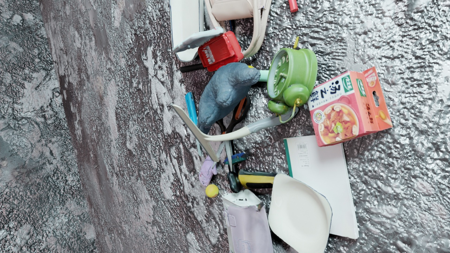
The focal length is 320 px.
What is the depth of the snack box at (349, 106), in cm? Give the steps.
Opposite edges: (311, 118), (384, 96)
Physical span across the view ≈ 13.7 cm
Span in the image = √((384 − 311)² + (118 − 96)²) = 76 px
Distance from the camera = focal length × physical span ÷ span in the image = 320 × 13.7 ÷ 76 = 57.7 cm
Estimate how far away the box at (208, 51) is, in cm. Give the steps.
Opposite edges: (180, 70), (239, 43)
Physical span across the view ≈ 16.1 cm
Span in the image = √((239 − 180)² + (70 − 43)²) = 65 px
Distance from the camera = focal length × physical span ÷ span in the image = 320 × 16.1 ÷ 65 = 79.3 cm
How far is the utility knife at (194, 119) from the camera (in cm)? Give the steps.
Opposite edges: (187, 92), (202, 157)
Physical span across the view ≈ 21.1 cm
Span in the image = √((202 − 187)² + (157 − 92)²) = 67 px
Distance from the camera = focal length × physical span ÷ span in the image = 320 × 21.1 ÷ 67 = 100.8 cm
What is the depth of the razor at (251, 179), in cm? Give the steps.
Opposite edges: (228, 181), (276, 175)
Physical span across the view ≈ 12.0 cm
Span in the image = √((276 − 228)² + (181 − 175)²) = 48 px
Distance from the camera = focal length × physical span ÷ span in the image = 320 × 12.0 ÷ 48 = 80.0 cm
